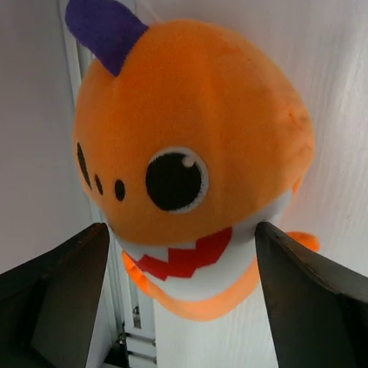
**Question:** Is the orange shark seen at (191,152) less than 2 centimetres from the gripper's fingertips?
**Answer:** No

